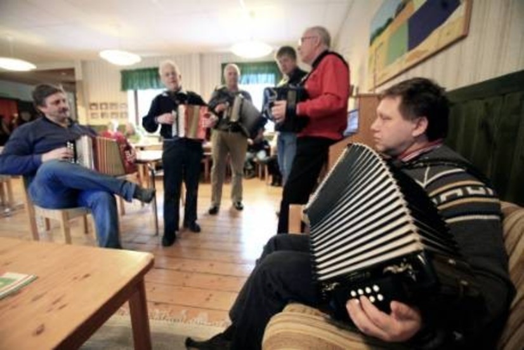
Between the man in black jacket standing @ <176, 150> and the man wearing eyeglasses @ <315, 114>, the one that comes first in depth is the man wearing eyeglasses.
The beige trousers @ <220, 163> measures 0.36 m across.
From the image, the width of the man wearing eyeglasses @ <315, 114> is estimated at 0.57 m.
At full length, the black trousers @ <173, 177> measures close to 0.92 m.
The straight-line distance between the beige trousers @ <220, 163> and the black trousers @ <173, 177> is 0.97 m.
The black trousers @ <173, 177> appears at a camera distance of 3.02 m.
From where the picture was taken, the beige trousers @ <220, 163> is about 3.92 m away.
